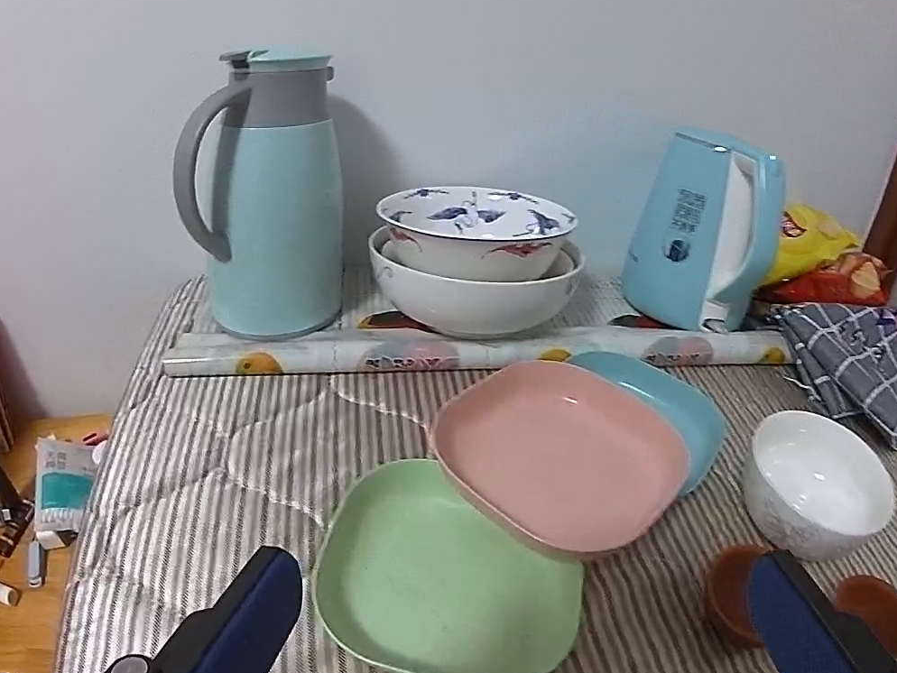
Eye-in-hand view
Query: In a pixel editor, which arrow, right or left, would you hold to drag a marker placed on the blue kettle over to the teal thermos jug? Return JSON.
Result: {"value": "left"}
Query: Suppose a camera move to centre the blue kettle is too small. Which side of centre will the blue kettle still be on, right or left? Return JSON.
Result: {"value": "right"}
Query: Would pulling the teal thermos jug to the left bring it closer to the centre of the photo? Return JSON.
Result: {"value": "no"}
